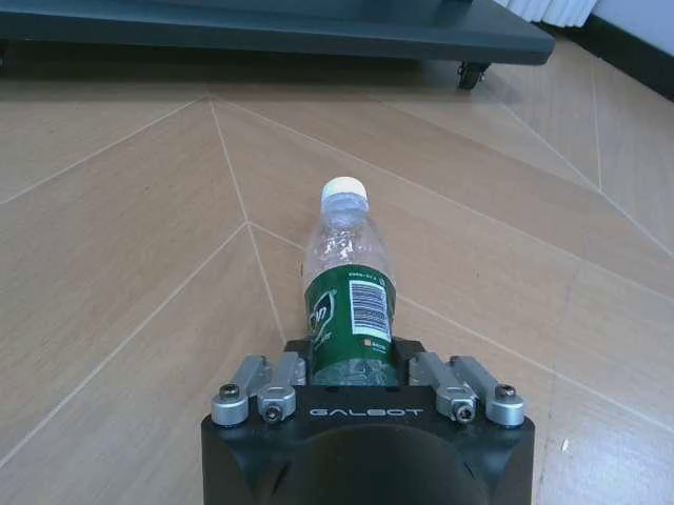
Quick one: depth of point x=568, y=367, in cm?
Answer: Around 26.8 cm
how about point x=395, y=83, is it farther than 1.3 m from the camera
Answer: No
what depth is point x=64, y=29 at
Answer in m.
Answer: Around 0.325 m
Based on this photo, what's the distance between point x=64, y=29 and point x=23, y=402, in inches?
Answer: Around 11.4 in
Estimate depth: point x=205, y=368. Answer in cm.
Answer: Around 22.4 cm
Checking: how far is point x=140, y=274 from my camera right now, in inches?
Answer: Around 10.2 in
